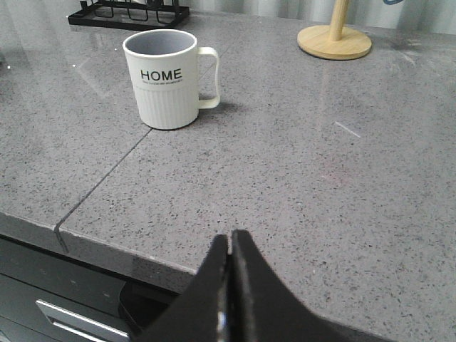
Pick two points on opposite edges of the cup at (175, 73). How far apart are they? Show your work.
True size ≈ 11.5 cm
Edge pixels: (165, 29), (188, 123)
Apparent size = √((188 - 165)² + (123 - 29)²) = 97 px
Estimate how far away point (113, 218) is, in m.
0.32
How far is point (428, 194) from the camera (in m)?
0.34
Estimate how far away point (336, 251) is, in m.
0.29
